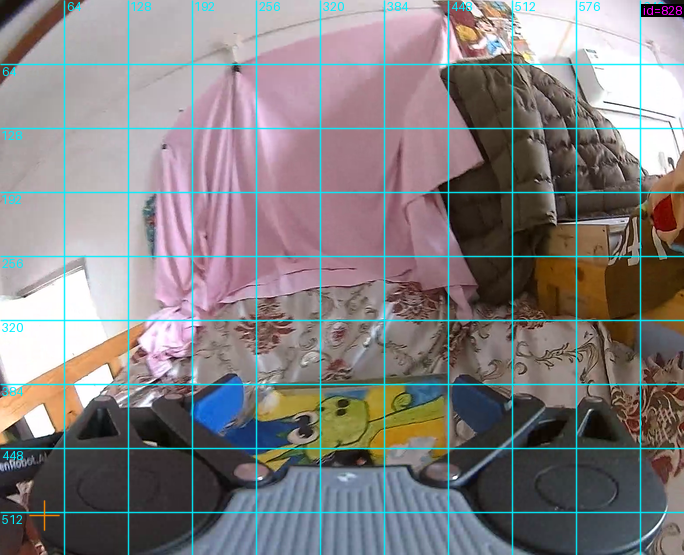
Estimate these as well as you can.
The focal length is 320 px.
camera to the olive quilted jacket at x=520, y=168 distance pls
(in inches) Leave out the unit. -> 22.8
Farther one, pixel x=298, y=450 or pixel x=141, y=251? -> pixel x=141, y=251
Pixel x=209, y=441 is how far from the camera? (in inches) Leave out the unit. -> 2.5
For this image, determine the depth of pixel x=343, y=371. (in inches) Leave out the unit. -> 25.0
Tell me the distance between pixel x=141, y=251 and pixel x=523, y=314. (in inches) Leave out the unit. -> 58.1
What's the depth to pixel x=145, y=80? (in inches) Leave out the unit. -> 45.9
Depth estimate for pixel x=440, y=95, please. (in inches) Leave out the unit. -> 29.9
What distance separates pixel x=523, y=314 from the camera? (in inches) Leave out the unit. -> 21.0
